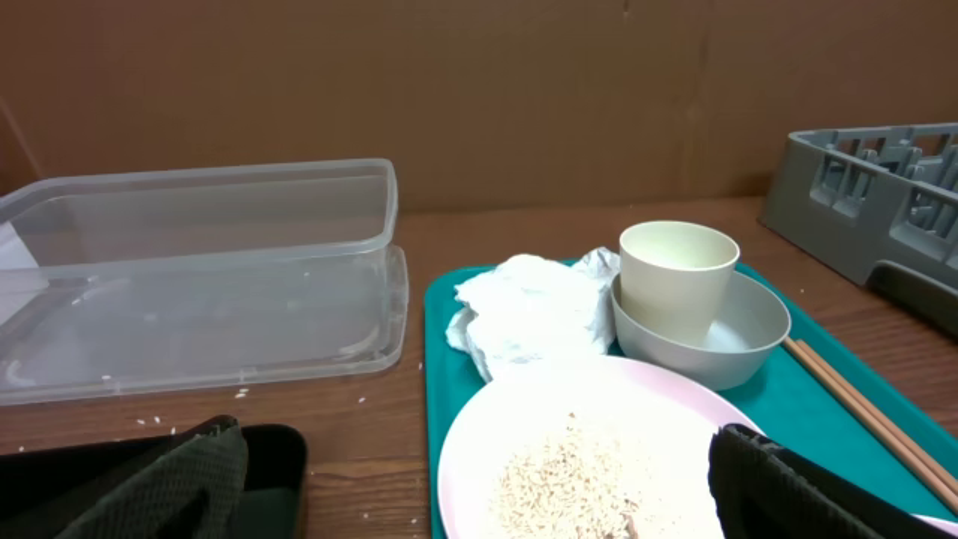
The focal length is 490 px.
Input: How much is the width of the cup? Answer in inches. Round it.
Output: 3 inches.
